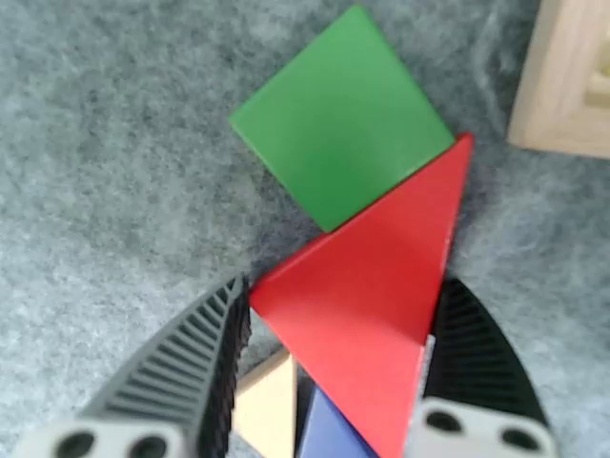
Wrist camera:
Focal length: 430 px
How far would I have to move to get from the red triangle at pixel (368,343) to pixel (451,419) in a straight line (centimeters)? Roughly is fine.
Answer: 5 centimeters
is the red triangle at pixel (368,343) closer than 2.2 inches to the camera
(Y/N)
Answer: N
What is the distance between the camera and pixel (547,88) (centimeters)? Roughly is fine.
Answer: 9 centimeters
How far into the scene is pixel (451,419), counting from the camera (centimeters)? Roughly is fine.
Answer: 8 centimeters
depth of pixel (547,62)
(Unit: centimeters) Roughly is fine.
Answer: 9 centimeters
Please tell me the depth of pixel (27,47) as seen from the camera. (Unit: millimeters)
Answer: 103 millimeters
